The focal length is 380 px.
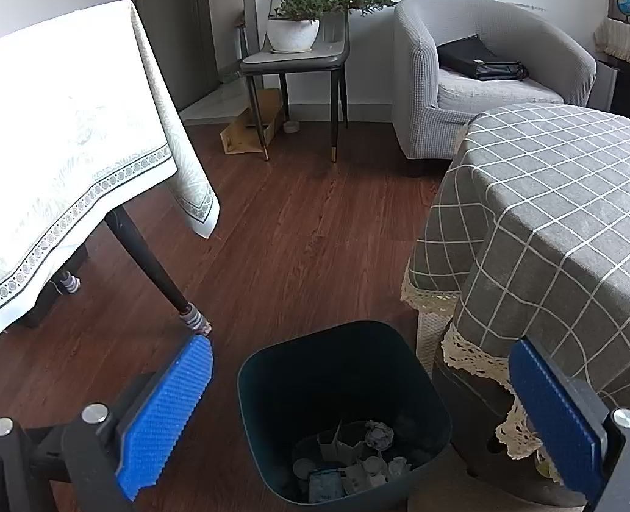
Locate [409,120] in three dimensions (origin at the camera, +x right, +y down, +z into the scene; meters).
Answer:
(0.308, -0.447, 1.159)

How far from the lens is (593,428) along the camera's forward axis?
58 millimetres

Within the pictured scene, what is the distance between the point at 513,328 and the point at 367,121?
1.719m

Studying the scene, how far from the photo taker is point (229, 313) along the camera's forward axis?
92.3 cm

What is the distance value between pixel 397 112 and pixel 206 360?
1371 millimetres

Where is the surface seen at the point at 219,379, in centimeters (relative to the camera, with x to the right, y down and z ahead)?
(-21.2, 27.0, 77.5)

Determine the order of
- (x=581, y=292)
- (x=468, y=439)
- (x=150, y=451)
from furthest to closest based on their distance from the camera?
(x=468, y=439) > (x=581, y=292) > (x=150, y=451)

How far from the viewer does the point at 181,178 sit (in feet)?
1.965

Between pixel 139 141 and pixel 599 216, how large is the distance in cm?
56.8

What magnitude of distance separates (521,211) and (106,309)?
105.9 cm

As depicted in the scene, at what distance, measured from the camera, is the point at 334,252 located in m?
1.062

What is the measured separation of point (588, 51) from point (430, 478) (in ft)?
6.378

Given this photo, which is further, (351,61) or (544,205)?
(351,61)

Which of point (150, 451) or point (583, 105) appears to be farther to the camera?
point (583, 105)

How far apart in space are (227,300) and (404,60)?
3.011 feet

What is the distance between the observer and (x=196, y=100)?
253.3cm

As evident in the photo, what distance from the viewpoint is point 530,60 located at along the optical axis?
116.0 centimetres

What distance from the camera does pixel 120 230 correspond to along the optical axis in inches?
24.56

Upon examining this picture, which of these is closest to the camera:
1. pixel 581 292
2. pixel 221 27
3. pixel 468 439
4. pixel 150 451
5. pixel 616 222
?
pixel 150 451

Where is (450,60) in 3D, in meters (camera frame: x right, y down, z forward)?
(0.521, -0.774, 1.265)

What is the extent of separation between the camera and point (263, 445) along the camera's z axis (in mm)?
455

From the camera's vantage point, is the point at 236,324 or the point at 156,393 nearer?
the point at 156,393

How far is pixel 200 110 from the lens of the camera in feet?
7.515
